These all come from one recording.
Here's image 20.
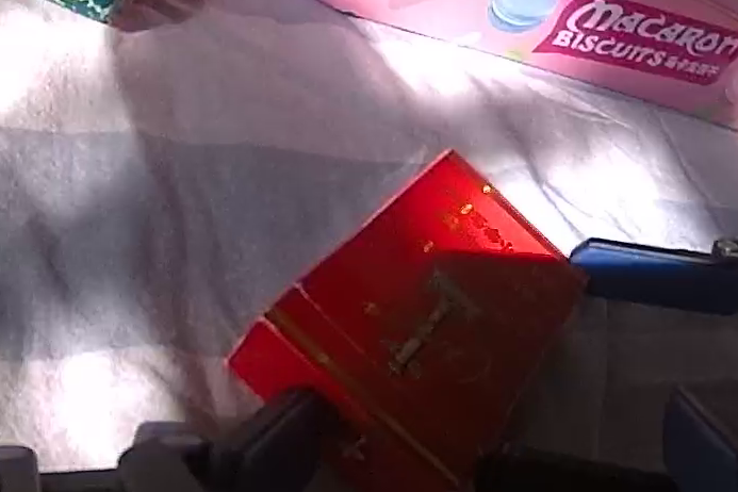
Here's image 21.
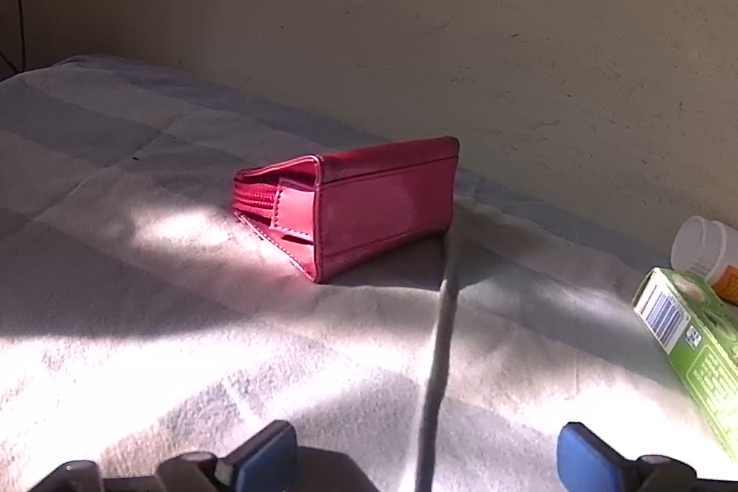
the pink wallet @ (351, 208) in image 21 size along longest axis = 0.10 m.
